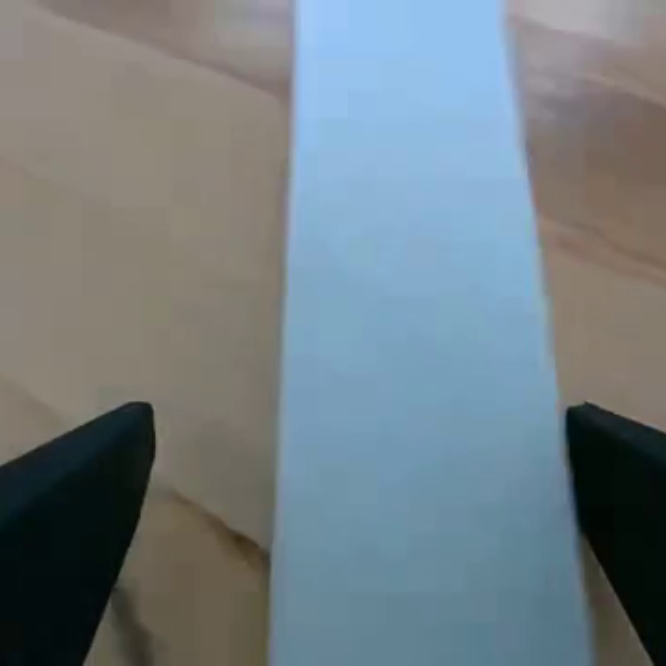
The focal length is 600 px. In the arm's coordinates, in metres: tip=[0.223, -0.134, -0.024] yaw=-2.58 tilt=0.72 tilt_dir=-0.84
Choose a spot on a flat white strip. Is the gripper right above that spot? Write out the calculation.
Flat white strip: pixel (402, 333)
Spot straight below the gripper: (376, 435)
Gap right in the image ≈ 0.005 m
Gap up in the image ≈ 0.016 m
Image right, in the arm's axes = (cos(yaw), sin(yaw)) = (cos(-2.58), sin(-2.58)) = (-0.846, -0.533)
Image up, in the arm's axes = (-sin(yaw), cos(yaw)) = (0.533, -0.846)
Move = gap right × image right + gap up × image up = 0.005 × (-0.846, -0.533) + 0.016 × (0.533, -0.846) = (0.004, -0.016) m
Goal = tip + move = (0.223, -0.134) + (0.004, -0.016) = (0.227, -0.150) m
Length of the move = √(0.004² + (-0.016)²) = 0.016 m
Lined up (within 0.02 m)? 0.016 < 0.02, so yes
